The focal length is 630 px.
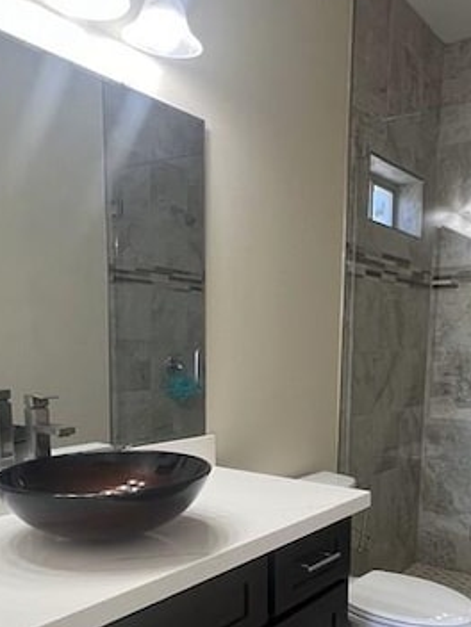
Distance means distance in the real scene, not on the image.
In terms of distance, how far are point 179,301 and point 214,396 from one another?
31 centimetres

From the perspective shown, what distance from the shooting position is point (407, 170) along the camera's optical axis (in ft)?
9.68

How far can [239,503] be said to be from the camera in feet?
4.78

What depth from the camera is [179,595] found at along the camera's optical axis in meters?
1.05

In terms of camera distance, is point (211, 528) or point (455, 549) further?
point (455, 549)

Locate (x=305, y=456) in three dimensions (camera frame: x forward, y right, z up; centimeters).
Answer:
(229, 27, -56)

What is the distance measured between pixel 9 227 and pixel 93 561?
2.53 ft

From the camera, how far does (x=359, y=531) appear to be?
2.53 meters

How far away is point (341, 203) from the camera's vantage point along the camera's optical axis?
251 cm

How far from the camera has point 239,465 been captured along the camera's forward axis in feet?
6.53

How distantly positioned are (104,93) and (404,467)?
211 cm

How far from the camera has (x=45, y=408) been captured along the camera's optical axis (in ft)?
4.91

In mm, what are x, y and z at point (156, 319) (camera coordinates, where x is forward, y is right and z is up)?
(1763, -204, -42)

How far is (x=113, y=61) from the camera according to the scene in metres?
1.71

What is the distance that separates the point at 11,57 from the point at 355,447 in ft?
5.95

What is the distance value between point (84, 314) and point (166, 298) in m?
0.26

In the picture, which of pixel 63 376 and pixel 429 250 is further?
pixel 429 250

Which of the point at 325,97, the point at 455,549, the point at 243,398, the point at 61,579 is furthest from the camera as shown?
the point at 455,549

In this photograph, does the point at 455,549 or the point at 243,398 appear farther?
the point at 455,549

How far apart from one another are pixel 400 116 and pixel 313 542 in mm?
2101

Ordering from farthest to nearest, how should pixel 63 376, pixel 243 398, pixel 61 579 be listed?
pixel 243 398, pixel 63 376, pixel 61 579

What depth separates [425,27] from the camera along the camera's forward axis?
3071mm

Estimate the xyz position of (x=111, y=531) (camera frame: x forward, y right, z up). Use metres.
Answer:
(1.09, -0.22, -0.40)
